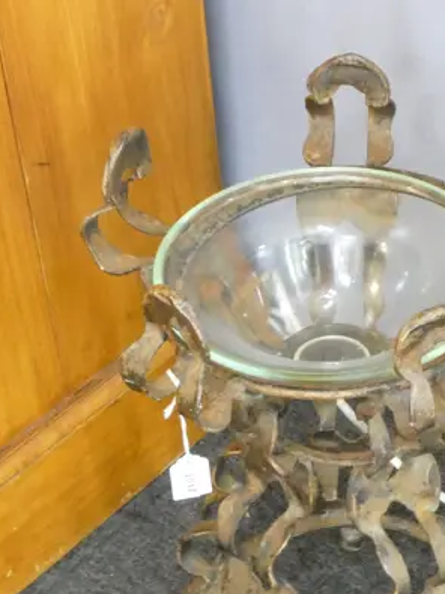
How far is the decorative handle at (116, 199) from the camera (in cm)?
154.7
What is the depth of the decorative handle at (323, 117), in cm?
162.3
